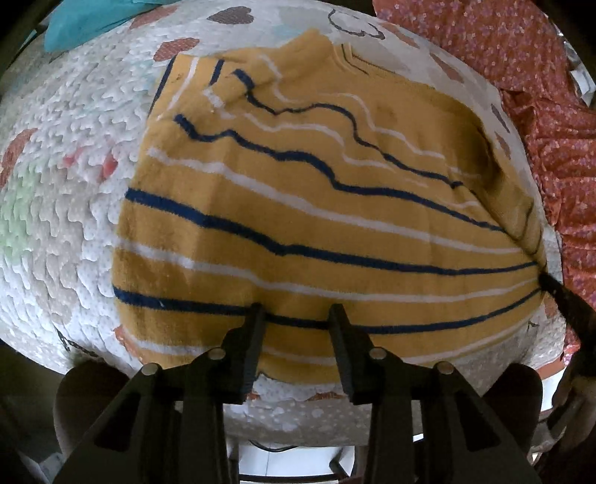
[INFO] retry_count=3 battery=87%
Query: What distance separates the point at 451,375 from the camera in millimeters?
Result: 61 millimeters
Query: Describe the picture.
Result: A mustard-yellow sweater with navy and pale stripes lies on a patterned quilted cover in front of a black gripper.
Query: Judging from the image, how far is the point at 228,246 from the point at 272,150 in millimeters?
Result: 61 millimeters
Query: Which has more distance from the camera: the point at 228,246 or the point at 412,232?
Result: The point at 412,232
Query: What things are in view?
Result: Striped sweater, quilted cover, red patterned fabric, teal item, black gripper
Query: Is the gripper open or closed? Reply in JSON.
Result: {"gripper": "open"}
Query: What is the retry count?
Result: The retry count is 3.
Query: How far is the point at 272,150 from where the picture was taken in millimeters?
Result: 124 millimeters
